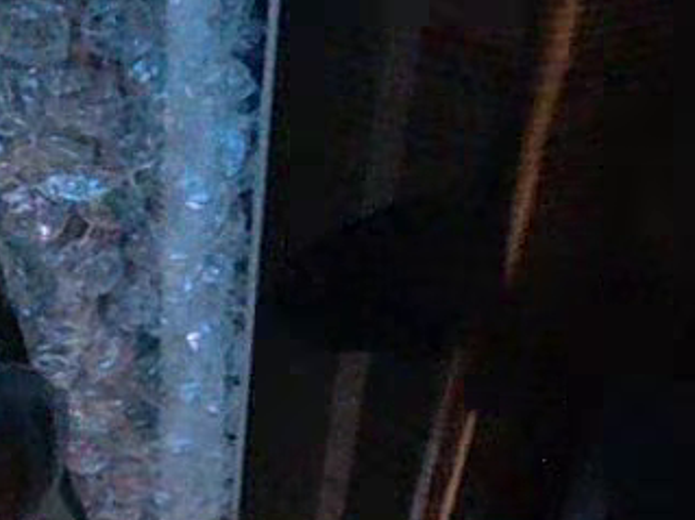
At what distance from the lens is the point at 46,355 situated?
11.8 cm

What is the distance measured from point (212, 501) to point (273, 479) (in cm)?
1.8

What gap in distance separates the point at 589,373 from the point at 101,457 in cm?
7.0

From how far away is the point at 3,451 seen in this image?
8.2cm

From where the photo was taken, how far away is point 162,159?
10.9cm

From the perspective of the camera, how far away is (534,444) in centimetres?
11.2

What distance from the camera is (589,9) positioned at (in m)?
0.087

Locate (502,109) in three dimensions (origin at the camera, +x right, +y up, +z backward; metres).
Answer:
(0.015, 0.015, -0.092)

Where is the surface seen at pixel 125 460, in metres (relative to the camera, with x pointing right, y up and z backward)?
(-0.034, -0.030, -0.129)

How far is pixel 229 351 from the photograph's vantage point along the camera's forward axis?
0.124 meters

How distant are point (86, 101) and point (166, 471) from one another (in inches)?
2.31

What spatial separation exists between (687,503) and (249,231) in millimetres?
60

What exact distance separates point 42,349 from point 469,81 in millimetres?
67

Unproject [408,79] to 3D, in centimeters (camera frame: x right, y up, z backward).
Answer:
(0.6, 1.8, -9.3)

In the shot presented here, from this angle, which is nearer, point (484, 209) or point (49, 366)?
point (484, 209)

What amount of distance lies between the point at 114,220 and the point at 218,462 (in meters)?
0.042

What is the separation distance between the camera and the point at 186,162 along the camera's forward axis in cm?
11.0

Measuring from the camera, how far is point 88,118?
10.5 centimetres

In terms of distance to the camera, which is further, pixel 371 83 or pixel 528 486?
pixel 528 486

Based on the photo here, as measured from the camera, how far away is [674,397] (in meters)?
0.096
